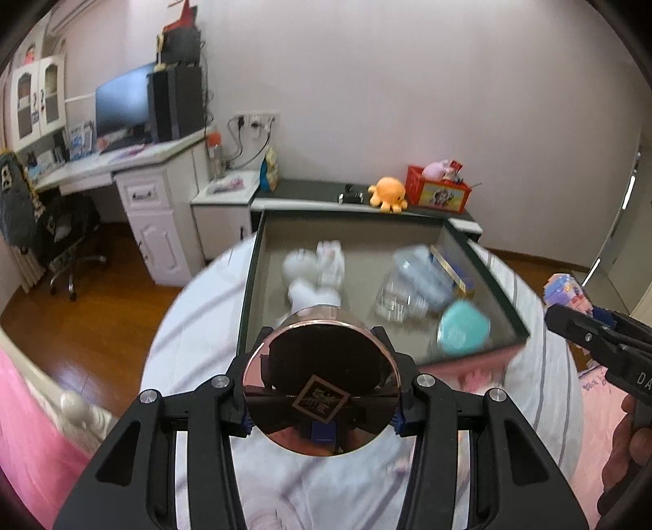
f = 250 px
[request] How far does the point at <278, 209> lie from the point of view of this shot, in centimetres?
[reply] The point at <278, 209> sits about 33.0 cm away.
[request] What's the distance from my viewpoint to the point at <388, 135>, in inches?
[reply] Roughly 46.9 in from the viewpoint.
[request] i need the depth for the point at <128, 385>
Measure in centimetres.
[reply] It's about 75.4 cm away.
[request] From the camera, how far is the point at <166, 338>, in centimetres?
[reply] Approximately 22.5 cm.
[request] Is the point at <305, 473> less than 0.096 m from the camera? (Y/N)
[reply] N.
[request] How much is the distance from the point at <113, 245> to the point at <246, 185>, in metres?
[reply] Approximately 1.265 m.
